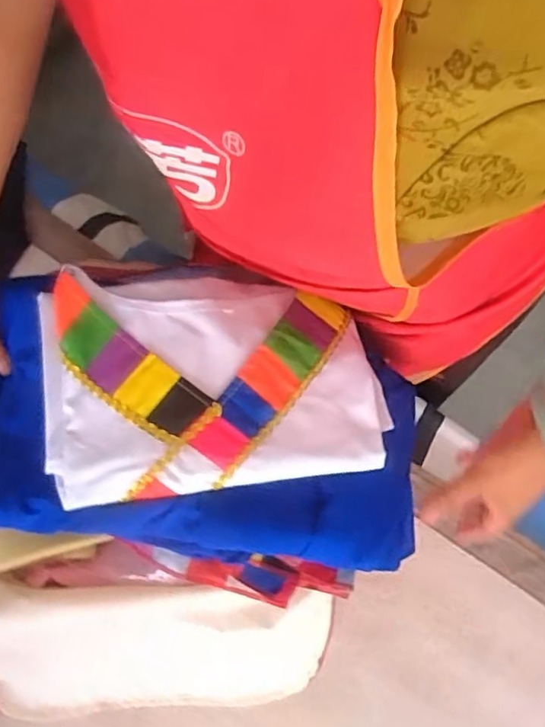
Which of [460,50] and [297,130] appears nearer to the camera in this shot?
[460,50]

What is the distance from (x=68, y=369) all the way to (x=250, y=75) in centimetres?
34.1

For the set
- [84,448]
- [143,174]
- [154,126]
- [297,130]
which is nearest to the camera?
[297,130]

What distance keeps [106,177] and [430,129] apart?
1217 mm

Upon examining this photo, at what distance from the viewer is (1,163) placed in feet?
1.43

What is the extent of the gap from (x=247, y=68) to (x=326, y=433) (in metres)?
0.34

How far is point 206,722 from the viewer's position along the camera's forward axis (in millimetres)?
668

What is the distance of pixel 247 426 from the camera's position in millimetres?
488

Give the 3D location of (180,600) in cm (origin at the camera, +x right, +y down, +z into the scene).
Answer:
(-8.5, 21.8, 56.2)

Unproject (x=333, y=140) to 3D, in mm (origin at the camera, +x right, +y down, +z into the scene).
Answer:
(22, -82, 225)

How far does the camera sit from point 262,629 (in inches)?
22.30

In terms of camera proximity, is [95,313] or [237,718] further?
[237,718]

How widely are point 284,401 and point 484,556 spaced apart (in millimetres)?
372

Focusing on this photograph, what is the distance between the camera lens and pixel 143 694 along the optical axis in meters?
0.66

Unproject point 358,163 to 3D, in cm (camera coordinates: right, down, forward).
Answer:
(3.2, -7.5, 23.0)

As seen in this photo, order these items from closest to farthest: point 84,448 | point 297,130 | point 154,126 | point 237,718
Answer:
1. point 297,130
2. point 154,126
3. point 84,448
4. point 237,718

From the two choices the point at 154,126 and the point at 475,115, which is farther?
the point at 154,126

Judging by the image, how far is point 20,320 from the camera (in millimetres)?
534

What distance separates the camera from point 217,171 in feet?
0.90

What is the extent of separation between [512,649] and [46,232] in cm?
76.9

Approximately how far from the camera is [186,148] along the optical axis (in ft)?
0.87

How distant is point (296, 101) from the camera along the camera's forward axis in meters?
0.22

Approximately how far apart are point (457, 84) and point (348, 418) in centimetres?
35.4
